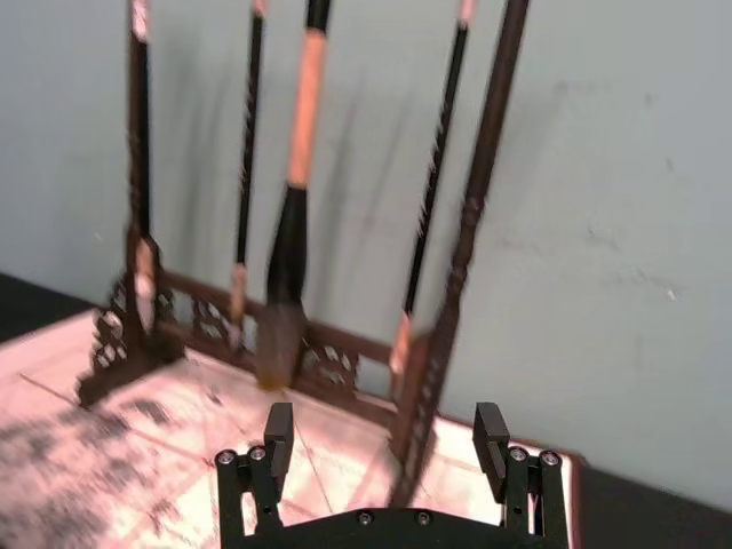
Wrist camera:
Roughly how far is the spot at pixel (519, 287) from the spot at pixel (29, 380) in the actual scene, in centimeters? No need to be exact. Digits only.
41
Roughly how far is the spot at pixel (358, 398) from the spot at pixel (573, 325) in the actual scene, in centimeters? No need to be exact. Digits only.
19
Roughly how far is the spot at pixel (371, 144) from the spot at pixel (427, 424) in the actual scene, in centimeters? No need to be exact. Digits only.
23
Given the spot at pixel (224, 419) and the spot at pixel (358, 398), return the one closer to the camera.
spot at pixel (358, 398)
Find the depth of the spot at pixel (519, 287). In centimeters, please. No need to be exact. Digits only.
37
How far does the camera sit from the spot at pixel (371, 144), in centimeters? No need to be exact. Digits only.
38
